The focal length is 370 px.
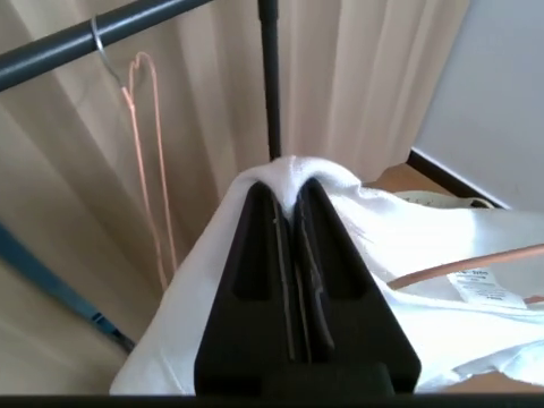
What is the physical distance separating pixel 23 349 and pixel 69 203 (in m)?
0.420

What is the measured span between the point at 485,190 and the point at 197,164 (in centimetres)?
130.3

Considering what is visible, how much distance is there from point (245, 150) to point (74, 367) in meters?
0.781

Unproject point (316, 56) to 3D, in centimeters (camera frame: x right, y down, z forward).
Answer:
(9.5, -31.9, 79.8)

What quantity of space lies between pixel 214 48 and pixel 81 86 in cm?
22.9

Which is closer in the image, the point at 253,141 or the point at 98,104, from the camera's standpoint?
the point at 98,104

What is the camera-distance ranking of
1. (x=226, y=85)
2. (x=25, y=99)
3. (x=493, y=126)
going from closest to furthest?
(x=25, y=99) → (x=226, y=85) → (x=493, y=126)

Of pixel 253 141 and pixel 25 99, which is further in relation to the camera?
pixel 253 141

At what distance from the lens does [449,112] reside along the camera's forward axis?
1.452 metres

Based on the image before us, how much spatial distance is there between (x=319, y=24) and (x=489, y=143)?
99.1cm

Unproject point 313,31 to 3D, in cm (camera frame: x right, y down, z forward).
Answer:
(8.2, -34.8, 74.3)

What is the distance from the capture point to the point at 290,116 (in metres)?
0.891

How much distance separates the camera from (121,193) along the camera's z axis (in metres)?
0.679

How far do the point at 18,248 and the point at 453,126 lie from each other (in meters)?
1.490

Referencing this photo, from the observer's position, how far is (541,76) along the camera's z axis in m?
1.125

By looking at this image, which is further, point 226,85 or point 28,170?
point 226,85

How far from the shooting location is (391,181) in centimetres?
174.9

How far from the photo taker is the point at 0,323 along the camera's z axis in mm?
698

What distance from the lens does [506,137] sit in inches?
53.08

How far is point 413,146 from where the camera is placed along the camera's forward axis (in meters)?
1.708

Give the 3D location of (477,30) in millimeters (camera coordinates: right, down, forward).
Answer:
(635, -539, 1161)

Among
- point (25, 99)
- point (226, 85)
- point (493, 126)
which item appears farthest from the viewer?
point (493, 126)

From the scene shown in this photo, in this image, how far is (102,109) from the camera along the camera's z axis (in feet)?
1.791
